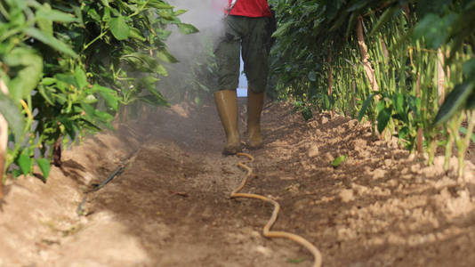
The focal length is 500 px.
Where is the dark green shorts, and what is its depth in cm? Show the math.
Position in the image: (250, 52)
Opposite edges: (235, 89), (247, 17)
Apparent size = sqrt((247 - 235)^2 + (89 - 17)^2) = 73 px
True size: about 44.0 cm
Depth = focal length * true size / apparent size = 500 * 44.0 / 73 = 301.4 cm
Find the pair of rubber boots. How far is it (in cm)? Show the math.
Position in the image: (231, 119)
Opposite edges: (235, 90), (241, 149)
Apparent size = sqrt((241 - 235)^2 + (149 - 90)^2) = 59 px
True size: about 35.6 cm
Depth = focal length * true size / apparent size = 500 * 35.6 / 59 = 301.7 cm
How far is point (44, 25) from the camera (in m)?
1.613
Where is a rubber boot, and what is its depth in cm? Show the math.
Position in the image: (229, 119)
Opposite edges: (224, 90), (233, 154)
Apparent size = sqrt((233 - 224)^2 + (154 - 90)^2) = 65 px
True size: about 38.4 cm
Depth = focal length * true size / apparent size = 500 * 38.4 / 65 = 295.4 cm
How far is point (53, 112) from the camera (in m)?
1.803
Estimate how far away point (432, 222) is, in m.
1.585
